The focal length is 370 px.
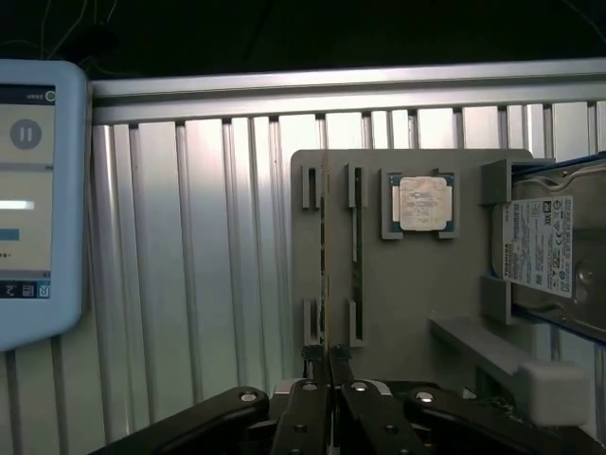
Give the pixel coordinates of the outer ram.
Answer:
[324, 266]

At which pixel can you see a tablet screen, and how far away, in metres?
[38,190], 0.281 metres

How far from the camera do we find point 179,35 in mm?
1102

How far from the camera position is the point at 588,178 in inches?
8.10

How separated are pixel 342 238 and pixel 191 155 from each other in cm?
14.5

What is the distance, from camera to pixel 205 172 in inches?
12.41

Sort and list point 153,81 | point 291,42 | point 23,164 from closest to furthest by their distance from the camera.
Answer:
point 23,164 < point 153,81 < point 291,42

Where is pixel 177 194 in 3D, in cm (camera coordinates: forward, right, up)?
(31.5, -10.5, 3.2)

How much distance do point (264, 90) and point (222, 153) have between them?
6.4 centimetres

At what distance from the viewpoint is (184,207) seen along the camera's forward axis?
0.317m

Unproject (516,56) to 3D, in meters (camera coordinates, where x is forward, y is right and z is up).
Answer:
(1.130, 0.658, 0.539)

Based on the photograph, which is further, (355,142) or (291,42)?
(291,42)

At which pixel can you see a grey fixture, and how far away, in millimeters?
(408,294), 313 millimeters

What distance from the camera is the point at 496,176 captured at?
0.289 metres

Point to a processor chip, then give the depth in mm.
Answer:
(419, 204), 298 mm

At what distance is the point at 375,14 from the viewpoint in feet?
3.604

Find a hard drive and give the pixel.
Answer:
(544, 248)

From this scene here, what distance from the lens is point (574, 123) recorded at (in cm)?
32.1

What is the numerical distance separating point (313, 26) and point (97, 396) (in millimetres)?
1098

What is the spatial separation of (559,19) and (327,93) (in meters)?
1.253

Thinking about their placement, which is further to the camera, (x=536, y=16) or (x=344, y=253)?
(x=536, y=16)

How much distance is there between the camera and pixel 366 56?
1098 millimetres
